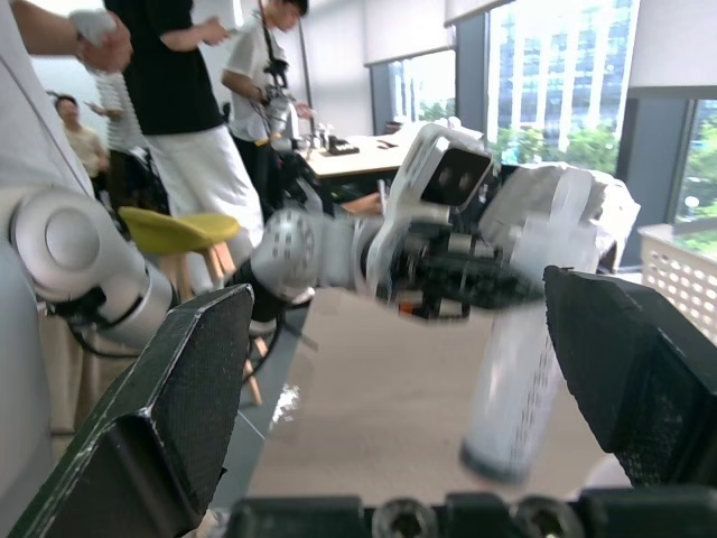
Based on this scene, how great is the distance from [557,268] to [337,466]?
0.340 metres

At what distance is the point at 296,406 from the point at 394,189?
0.276 m

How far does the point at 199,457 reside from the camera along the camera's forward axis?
7.3cm

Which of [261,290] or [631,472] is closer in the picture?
[631,472]

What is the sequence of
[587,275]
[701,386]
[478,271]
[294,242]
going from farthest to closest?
[294,242]
[478,271]
[587,275]
[701,386]

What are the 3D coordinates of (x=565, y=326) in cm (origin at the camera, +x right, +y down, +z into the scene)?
(4.6, 1.3, 9.4)

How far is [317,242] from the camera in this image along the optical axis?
35.6 centimetres

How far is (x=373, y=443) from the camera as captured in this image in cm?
41.1

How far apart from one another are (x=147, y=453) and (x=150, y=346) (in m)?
0.017

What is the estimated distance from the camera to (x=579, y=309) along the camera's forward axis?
8.8cm

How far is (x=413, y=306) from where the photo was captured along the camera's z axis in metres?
0.297

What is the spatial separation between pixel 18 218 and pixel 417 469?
0.347 meters

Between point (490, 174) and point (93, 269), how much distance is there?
0.293 metres

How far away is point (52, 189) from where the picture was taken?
0.299 m

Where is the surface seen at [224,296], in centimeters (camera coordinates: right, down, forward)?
(-2.5, 0.6, 8.8)

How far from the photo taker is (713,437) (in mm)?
60

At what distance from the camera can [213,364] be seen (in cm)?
8.0

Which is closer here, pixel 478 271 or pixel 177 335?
pixel 177 335

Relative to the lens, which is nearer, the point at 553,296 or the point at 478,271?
the point at 553,296

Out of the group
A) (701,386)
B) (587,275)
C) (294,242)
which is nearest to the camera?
(701,386)

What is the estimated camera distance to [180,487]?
6.7cm

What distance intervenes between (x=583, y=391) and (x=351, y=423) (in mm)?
380

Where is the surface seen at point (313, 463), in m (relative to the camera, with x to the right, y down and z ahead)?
(-0.034, 0.177, 0.396)
